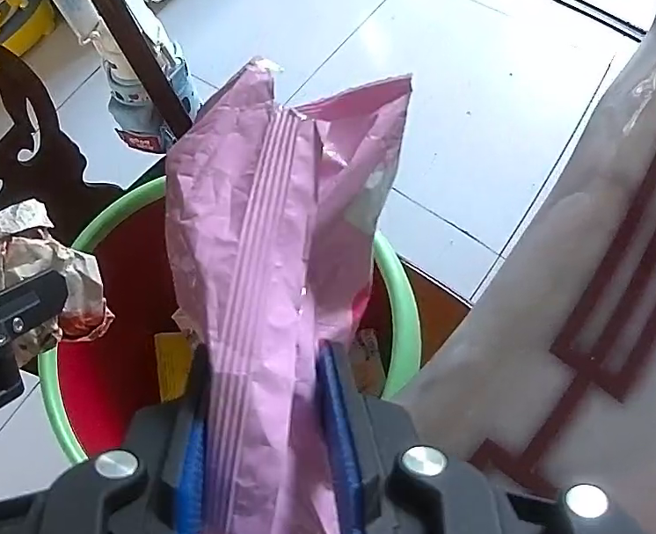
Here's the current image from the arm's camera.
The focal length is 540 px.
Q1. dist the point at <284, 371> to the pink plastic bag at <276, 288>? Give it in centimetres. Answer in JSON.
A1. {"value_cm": 1.8}

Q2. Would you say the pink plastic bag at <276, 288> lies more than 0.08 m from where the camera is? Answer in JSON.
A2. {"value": true}

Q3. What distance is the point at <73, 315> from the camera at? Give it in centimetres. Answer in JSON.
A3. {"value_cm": 20.5}

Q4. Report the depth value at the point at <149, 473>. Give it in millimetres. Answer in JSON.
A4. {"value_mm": 79}

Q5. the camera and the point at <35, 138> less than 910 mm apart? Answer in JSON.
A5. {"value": true}

